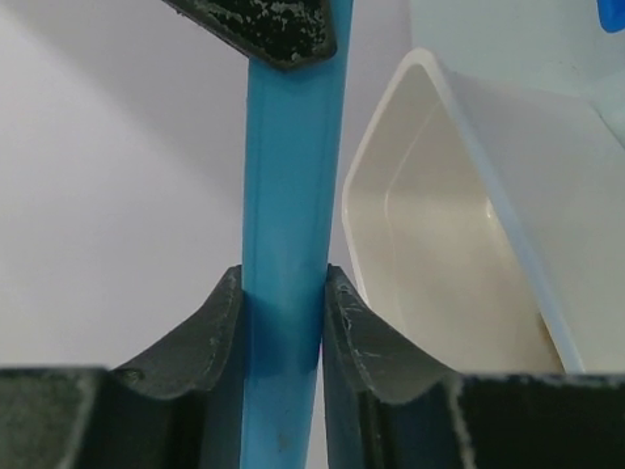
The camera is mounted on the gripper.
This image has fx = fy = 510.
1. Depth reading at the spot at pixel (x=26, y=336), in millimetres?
620
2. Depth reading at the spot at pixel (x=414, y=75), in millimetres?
450
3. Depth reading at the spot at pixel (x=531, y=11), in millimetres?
552
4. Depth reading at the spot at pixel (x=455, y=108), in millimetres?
376
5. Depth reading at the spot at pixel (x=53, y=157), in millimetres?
646
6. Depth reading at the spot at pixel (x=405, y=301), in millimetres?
533
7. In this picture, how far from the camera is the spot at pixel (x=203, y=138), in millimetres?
708
